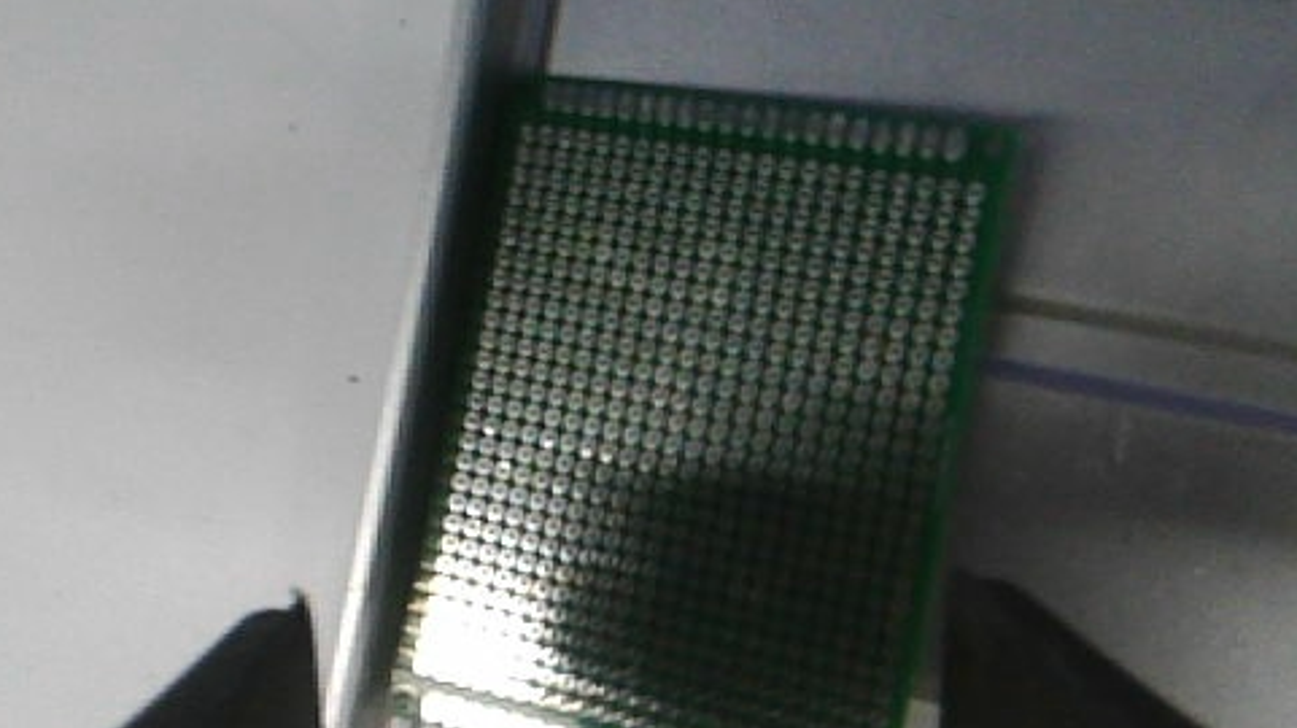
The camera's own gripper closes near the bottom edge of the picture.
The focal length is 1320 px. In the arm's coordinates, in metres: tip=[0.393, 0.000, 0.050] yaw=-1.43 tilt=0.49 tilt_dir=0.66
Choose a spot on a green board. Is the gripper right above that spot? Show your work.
Green board: pixel (680, 554)
Spot straight below the gripper: (726, 625)
Gap right in the picture ≈ -0.006 m
Gap up in the picture ≈ 0.008 m
Picture right, in the arm's axes = (cos(yaw), sin(yaw)) = (cos(-1.43), sin(-1.43)) = (0.140, -0.990)
Picture up, in the arm's axes = (-sin(yaw), cos(yaw)) = (0.990, 0.140)
Move = gap right × picture right + gap up × picture up = -0.006 × (0.140, -0.990) + 0.008 × (0.990, 0.140) = (0.007, 0.007) m
Goal = tip + move = (0.393, 0.000) + (0.007, 0.007) = (0.400, 0.007) m
Length of the move = √(0.007² + 0.007²) = 0.010 m
Lined up (within 0.02 m)? 0.010 < 0.02, so yes
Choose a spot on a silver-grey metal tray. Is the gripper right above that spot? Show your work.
Silver-grey metal tray: pixel (1220, 465)
Spot straight below the gripper: (726, 625)
Gap right in the picture ≈ 0.054 m
Gap up in the picture ≈ 0.018 m
Picture right, in the arm's axes = (cos(yaw), sin(yaw)) = (cos(-1.43), sin(-1.43)) = (0.140, -0.990)
Picture up, in the arm's axes = (-sin(yaw), cos(yaw)) = (0.990, 0.140)
Move = gap right × picture right + gap up × picture up = 0.054 × (0.140, -0.990) + 0.018 × (0.990, 0.140) = (0.025, -0.051) m
Goal = tip + move = (0.393, 0.000) + (0.025, -0.051) = (0.418, -0.051) m
Length of the move = √(0.025² + (-0.051)²) = 0.057 m
Lined up (within 0.02 m)? 0.057 ≥ 0.02, so no
